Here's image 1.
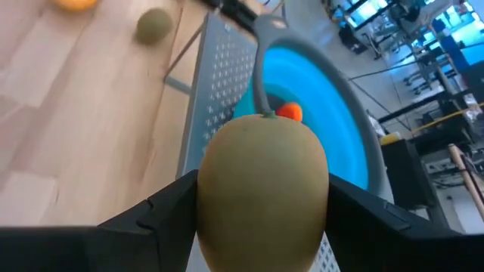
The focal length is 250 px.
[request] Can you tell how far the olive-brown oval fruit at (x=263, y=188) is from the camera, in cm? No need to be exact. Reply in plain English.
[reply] Maybe 8 centimetres.
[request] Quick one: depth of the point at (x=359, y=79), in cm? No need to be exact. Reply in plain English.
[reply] The camera is 382 centimetres from the point at (x=359, y=79).
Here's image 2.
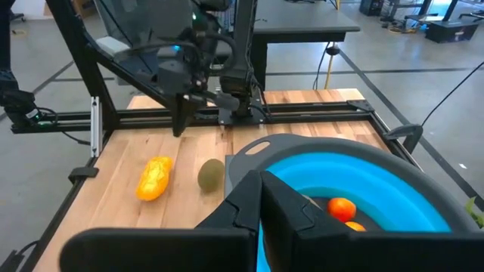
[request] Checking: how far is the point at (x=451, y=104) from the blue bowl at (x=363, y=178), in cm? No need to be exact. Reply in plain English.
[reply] Best guess: 274 centimetres.
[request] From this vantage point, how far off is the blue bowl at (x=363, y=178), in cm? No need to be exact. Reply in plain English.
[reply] That's 27 centimetres.
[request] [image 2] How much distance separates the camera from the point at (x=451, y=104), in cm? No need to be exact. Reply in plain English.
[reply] I'd say 227 centimetres.
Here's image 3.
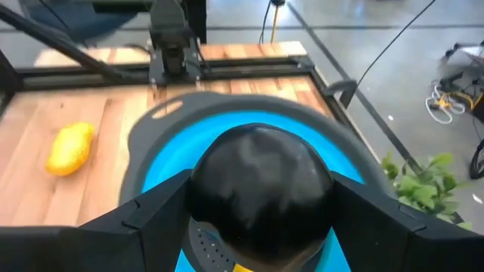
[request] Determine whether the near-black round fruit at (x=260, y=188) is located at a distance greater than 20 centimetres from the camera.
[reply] No.
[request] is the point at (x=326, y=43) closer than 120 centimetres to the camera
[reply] No.
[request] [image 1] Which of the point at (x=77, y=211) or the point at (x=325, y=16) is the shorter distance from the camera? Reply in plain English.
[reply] The point at (x=77, y=211) sits closer.
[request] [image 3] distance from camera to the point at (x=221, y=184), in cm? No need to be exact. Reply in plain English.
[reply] Maybe 8 centimetres.
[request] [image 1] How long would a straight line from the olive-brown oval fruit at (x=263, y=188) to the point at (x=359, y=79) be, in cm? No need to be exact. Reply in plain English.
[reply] Estimated: 428 centimetres.
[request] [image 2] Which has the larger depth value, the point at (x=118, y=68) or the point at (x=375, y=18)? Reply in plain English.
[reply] The point at (x=375, y=18), I'd say.
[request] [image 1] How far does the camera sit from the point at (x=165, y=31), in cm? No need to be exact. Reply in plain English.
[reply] It's roughly 43 centimetres from the lens.
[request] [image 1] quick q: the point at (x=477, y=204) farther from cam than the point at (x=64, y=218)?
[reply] Yes.
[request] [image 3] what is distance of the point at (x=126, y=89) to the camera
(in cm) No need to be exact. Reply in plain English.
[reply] About 58 centimetres from the camera.
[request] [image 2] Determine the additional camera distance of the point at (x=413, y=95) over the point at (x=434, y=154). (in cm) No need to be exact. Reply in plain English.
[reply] By about 63 centimetres.
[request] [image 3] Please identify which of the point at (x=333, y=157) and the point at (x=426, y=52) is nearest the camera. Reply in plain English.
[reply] The point at (x=333, y=157) is the nearer one.
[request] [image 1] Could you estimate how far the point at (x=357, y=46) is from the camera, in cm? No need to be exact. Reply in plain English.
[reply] Roughly 427 centimetres.
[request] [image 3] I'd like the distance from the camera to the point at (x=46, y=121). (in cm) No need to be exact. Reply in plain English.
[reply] Close to 50 centimetres.
